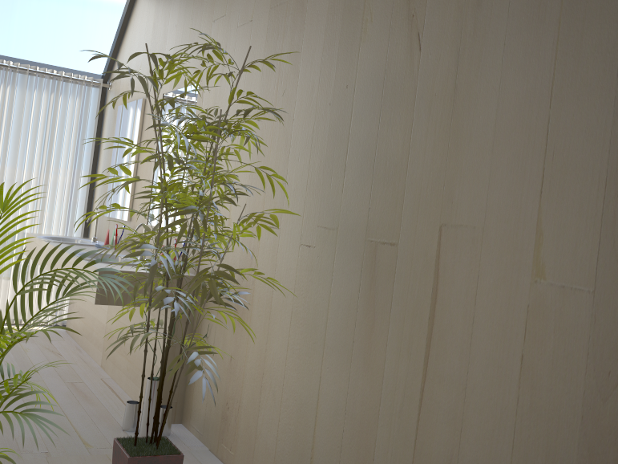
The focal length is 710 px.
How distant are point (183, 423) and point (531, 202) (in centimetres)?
246

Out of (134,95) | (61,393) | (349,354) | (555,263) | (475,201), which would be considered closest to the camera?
(555,263)

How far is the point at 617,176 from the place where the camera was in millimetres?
1634

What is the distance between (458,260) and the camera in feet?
6.73

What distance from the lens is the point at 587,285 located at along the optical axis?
1.68 metres

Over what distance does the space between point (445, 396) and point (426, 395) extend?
79mm

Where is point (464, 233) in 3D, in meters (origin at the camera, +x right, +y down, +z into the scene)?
(0.44, 0.00, 2.04)

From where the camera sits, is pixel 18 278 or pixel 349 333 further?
pixel 18 278

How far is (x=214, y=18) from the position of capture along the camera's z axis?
3.90m

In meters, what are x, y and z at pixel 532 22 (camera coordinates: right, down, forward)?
(0.59, -0.55, 1.89)

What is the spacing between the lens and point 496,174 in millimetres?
1952

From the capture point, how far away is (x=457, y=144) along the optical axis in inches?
82.6

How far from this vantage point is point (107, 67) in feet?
19.1

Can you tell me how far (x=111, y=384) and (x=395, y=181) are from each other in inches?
107

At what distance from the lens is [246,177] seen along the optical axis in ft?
10.9

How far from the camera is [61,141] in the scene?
567 cm

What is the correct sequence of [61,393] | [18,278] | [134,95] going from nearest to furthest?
[61,393], [134,95], [18,278]

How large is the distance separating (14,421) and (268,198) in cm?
166

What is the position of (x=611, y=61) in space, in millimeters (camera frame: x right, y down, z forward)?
(700, -396, 1673)

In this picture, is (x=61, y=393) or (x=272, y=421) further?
(x=61, y=393)

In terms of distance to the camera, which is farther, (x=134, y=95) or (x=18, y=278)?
(x=18, y=278)

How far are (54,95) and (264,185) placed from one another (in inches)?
155

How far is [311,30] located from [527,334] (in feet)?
5.39
